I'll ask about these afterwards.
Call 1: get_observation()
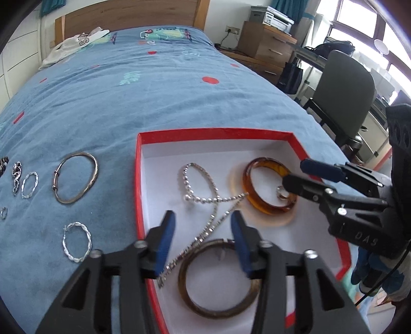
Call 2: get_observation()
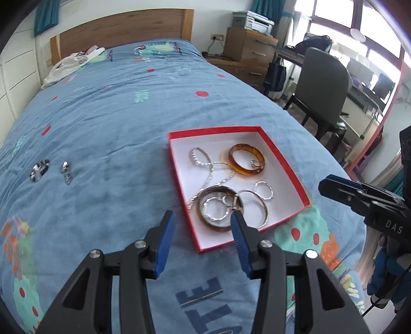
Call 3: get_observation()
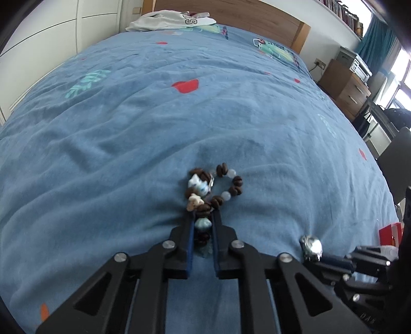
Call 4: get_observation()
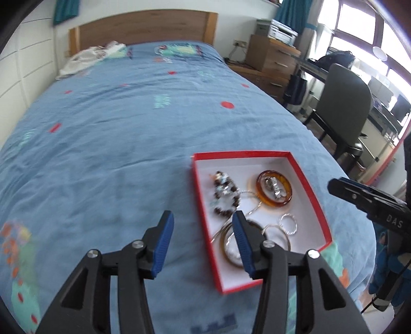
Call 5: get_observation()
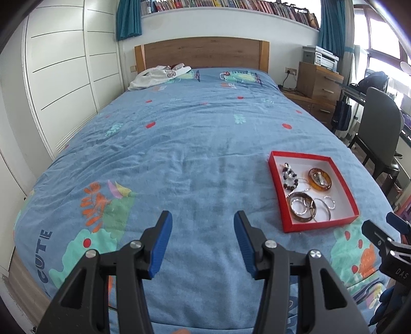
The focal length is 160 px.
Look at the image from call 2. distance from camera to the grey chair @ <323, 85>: 65.8 centimeters
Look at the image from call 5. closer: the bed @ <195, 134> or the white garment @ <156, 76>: The bed
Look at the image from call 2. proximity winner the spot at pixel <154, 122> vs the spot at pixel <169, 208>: The spot at pixel <169, 208>
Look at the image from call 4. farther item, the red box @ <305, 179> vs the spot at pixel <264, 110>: The spot at pixel <264, 110>
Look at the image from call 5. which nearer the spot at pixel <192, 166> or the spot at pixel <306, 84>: The spot at pixel <192, 166>
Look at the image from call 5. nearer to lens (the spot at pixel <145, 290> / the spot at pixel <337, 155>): The spot at pixel <145, 290>
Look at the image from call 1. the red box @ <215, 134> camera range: 17.1 centimeters
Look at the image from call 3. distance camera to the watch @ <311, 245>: 10.9 centimeters
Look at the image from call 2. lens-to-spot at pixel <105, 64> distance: 76.2 centimeters
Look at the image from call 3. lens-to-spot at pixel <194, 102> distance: 17.7 centimeters
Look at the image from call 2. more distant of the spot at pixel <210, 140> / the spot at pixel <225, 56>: The spot at pixel <225, 56>
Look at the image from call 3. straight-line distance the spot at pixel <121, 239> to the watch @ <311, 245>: 15.7 centimeters
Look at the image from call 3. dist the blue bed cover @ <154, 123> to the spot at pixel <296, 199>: 16.0 centimeters
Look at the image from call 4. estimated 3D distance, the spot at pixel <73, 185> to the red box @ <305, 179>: 43.0 centimeters
